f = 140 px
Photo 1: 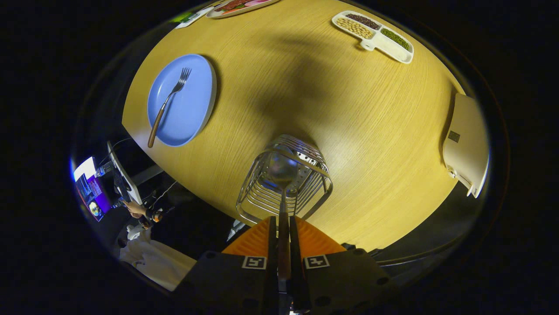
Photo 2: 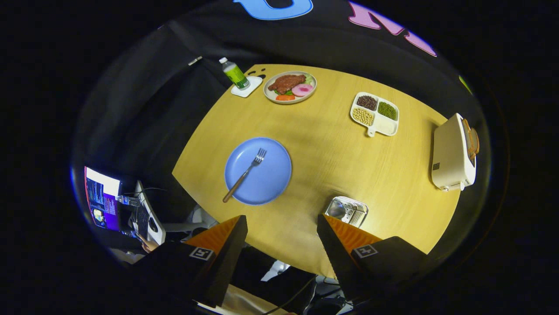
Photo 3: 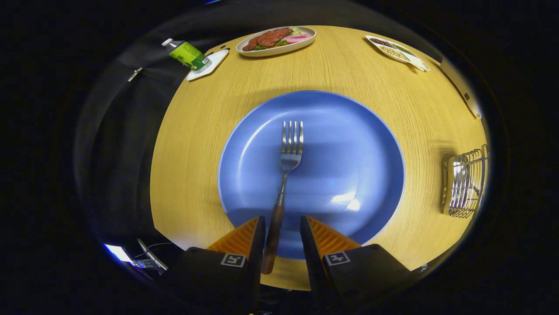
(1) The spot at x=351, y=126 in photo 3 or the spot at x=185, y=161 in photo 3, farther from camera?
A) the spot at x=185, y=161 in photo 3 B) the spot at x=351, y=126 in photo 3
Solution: A)
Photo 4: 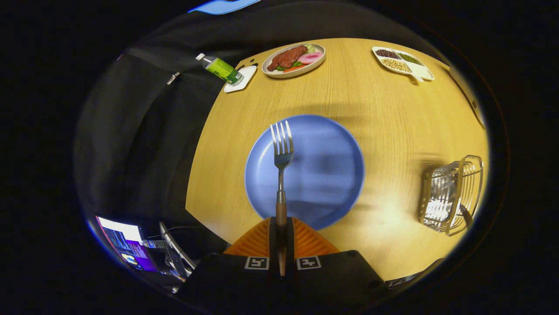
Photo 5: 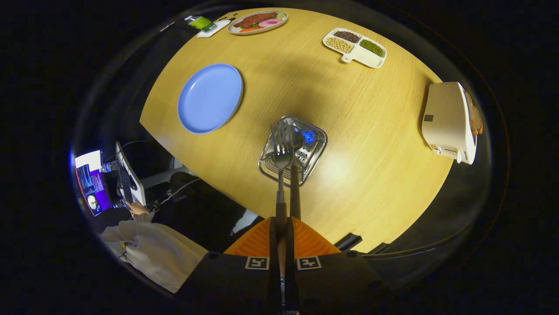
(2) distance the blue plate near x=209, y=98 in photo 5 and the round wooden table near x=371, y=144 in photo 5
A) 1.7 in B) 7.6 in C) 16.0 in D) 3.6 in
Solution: C)
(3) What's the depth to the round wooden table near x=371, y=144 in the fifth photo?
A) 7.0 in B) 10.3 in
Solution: B)
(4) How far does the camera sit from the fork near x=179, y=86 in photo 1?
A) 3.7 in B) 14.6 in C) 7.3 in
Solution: C)
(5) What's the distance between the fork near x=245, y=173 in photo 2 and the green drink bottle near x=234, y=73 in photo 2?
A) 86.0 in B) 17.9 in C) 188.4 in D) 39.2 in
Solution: B)
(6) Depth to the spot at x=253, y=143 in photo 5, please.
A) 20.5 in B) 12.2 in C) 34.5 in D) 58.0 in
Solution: B)
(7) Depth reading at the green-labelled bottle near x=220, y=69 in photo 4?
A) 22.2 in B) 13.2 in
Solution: B)
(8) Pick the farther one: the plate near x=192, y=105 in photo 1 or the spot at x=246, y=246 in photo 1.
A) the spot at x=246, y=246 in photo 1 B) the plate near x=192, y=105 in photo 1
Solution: B)
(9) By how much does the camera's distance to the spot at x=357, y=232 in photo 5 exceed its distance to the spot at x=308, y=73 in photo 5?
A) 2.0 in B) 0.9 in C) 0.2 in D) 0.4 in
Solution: A)
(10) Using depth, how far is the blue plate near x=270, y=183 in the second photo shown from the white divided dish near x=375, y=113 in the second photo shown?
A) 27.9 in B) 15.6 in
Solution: B)
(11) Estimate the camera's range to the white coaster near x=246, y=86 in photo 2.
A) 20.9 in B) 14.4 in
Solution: A)
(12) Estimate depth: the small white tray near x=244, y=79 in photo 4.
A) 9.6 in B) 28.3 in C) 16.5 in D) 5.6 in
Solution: C)
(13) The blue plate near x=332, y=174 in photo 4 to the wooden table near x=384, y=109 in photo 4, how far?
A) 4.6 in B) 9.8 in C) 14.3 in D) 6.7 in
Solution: D)
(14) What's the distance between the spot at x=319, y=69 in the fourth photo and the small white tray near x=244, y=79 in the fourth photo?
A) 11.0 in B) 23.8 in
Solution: A)
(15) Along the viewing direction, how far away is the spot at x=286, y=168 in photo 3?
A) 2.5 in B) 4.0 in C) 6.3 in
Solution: C)
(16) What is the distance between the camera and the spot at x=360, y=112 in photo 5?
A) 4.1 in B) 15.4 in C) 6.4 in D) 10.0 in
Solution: D)
